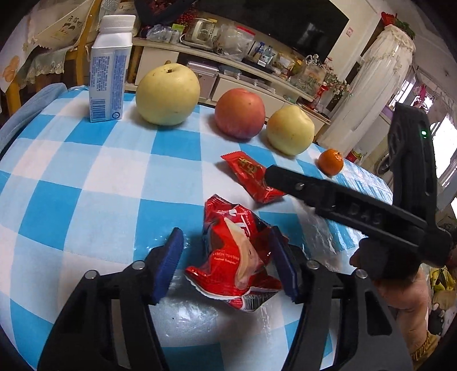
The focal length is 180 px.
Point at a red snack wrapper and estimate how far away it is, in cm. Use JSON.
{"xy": [250, 171], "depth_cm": 17.8}
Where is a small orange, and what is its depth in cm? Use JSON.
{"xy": [330, 163], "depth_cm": 28.1}
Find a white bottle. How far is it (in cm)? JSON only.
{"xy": [105, 108], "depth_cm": 15.8}
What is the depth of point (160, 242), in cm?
11.6
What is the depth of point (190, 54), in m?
0.878
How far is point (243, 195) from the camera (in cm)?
17.8
